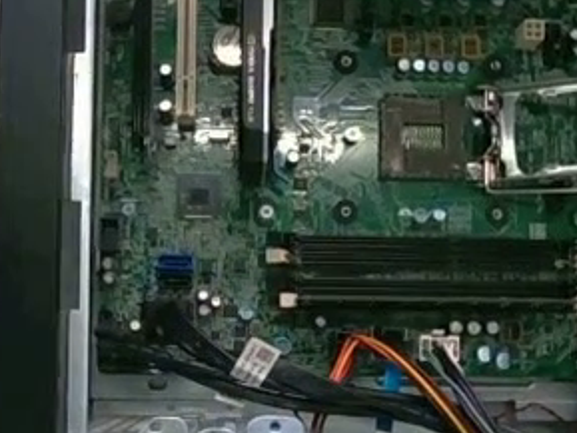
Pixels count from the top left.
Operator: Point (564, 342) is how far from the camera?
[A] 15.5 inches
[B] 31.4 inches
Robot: A
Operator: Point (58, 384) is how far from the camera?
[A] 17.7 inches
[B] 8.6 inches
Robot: B
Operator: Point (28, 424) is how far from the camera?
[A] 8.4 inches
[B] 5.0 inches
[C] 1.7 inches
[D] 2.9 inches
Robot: A
